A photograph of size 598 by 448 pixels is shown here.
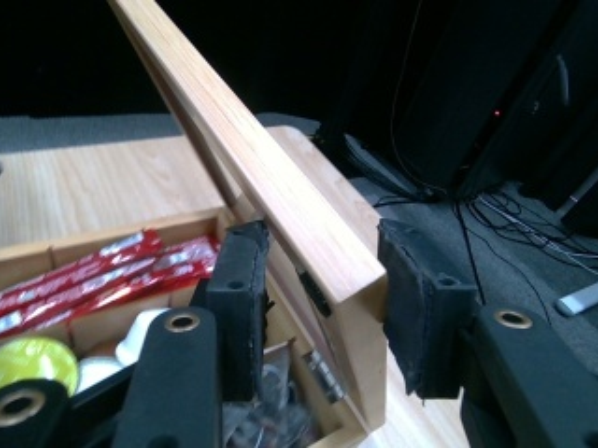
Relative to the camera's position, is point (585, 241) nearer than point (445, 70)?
No

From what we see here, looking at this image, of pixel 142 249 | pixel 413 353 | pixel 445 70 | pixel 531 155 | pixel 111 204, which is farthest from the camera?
pixel 531 155

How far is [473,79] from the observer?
4.659 feet

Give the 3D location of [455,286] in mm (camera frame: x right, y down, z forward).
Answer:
(27, 11, 71)

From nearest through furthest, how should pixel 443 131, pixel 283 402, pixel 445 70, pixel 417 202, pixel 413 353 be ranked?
pixel 413 353, pixel 283 402, pixel 445 70, pixel 443 131, pixel 417 202

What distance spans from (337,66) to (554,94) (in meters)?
0.769

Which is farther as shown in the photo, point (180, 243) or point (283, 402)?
point (180, 243)

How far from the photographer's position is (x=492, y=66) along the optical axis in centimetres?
136.4

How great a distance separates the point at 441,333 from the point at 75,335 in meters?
0.272

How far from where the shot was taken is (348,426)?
0.262 metres

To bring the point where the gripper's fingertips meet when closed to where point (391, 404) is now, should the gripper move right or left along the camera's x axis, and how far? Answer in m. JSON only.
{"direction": "right", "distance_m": 0.077}

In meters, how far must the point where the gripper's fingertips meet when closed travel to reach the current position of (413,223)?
1.623

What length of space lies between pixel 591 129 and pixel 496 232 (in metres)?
0.626

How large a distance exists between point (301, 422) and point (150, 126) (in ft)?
5.052

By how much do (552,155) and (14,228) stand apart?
2.131m

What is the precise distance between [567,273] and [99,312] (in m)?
1.870

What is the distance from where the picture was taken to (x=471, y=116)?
1482 mm

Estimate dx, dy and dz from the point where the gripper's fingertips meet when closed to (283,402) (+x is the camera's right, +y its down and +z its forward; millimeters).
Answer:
(-16, 115, 162)

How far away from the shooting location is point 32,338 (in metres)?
0.250

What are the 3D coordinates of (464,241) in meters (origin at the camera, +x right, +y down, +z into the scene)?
(0.667, 0.072, 1.660)

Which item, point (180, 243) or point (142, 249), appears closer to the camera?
point (142, 249)

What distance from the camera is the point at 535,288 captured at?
1.562 m

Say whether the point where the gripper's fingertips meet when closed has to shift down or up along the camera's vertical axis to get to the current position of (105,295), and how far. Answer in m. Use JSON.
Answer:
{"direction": "down", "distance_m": 0.046}

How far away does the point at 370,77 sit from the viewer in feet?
5.185

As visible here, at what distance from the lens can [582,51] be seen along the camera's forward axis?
4.542 feet

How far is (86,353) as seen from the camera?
0.938ft

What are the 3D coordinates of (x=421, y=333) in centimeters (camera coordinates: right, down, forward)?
(2.2, 2.0, 7.5)
